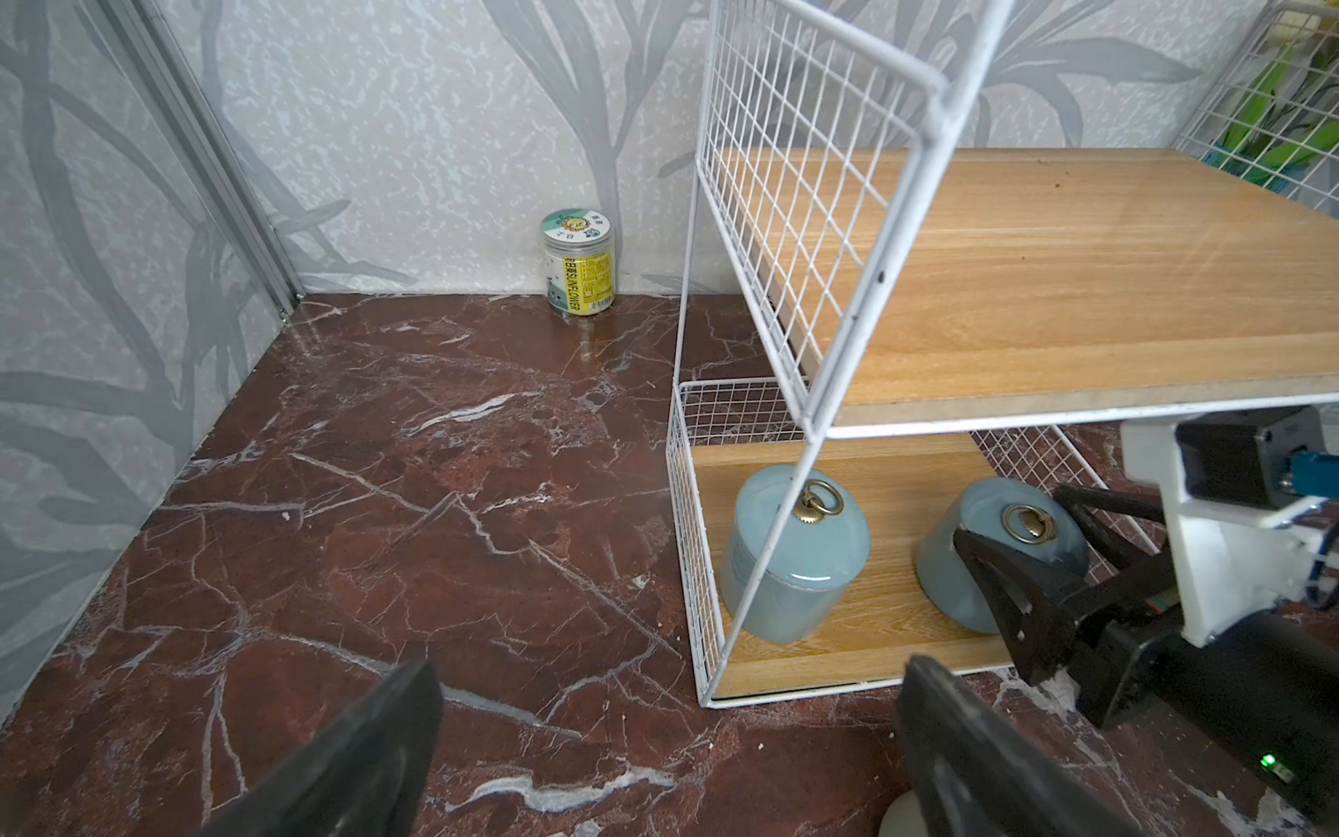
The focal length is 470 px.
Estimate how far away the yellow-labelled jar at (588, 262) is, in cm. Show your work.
Physical size: about 7.7 cm
Opposite edges: (545, 264), (614, 261)
Apparent size = sqrt((614 - 545)^2 + (264 - 261)^2) = 69 px
Distance from the camera = focal length * physical size / apparent size = 470 * 7.7 / 69 = 52.4 cm
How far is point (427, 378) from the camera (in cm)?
47.4
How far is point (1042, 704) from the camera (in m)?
0.315
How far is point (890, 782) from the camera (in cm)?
28.1
